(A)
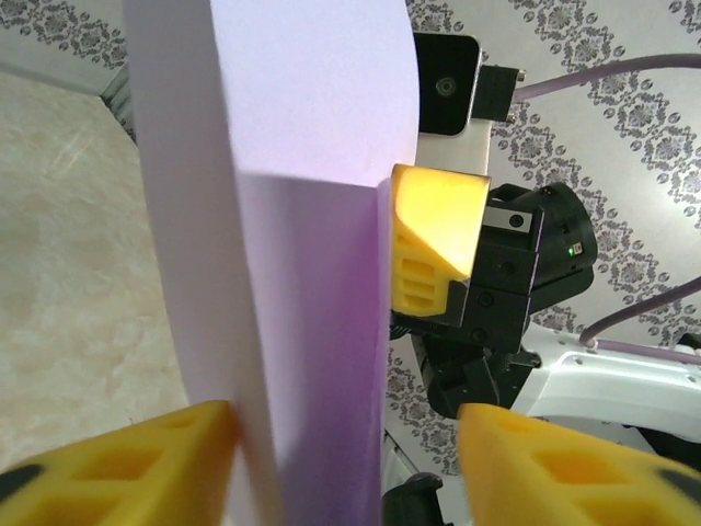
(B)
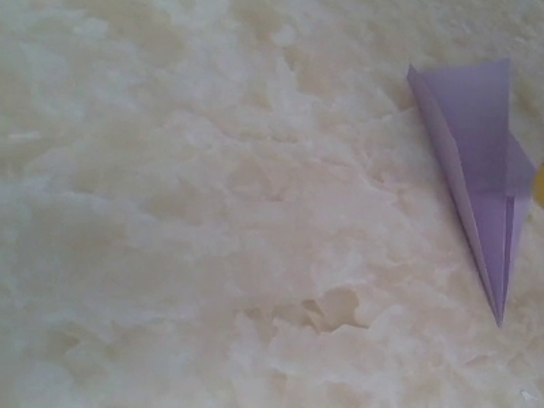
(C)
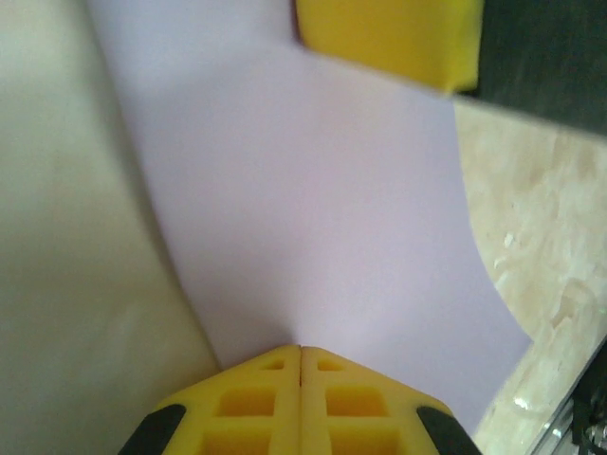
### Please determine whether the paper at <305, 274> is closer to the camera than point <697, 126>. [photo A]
Yes

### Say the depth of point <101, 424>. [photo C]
I'd estimate 6.9 cm.

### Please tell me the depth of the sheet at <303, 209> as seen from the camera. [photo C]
Estimated at 8.9 cm.

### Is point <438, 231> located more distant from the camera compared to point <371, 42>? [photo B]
No

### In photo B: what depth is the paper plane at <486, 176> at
It's 40.6 cm away.

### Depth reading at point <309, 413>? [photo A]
8.2 cm.

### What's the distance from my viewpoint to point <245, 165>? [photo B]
About 33.6 cm from the camera.

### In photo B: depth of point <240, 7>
About 39.4 cm from the camera.

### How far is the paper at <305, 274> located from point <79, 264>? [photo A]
Approximately 46.6 cm.

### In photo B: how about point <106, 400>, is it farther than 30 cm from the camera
No

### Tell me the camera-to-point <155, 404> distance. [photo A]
Around 42.1 cm.

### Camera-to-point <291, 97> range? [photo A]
The depth is 7.5 cm.

